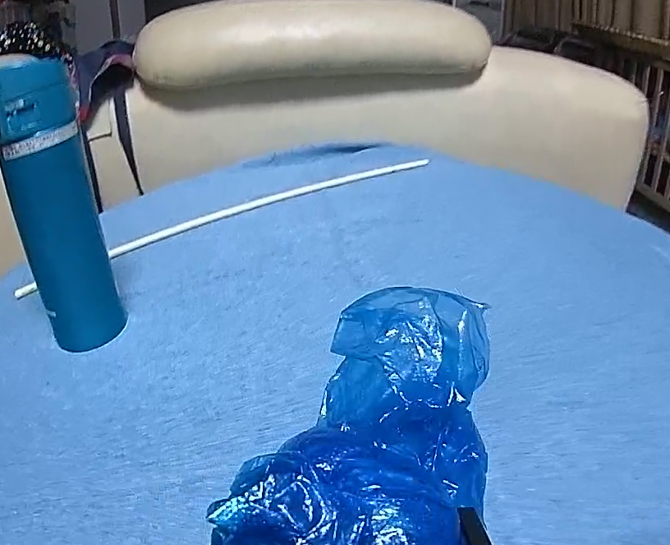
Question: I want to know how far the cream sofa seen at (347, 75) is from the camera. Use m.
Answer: 0.710 m, roughly.

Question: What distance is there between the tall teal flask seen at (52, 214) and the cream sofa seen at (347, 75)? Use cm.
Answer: Looks like 51.1 cm.

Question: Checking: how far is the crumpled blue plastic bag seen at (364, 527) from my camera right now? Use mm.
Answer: The crumpled blue plastic bag seen at (364, 527) sits about 84 mm away.

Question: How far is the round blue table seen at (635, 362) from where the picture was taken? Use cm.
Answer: It's about 33.8 cm away.

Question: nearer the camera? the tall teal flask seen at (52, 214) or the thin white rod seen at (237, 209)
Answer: The tall teal flask is the nearer one.

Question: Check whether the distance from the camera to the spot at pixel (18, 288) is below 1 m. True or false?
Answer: True

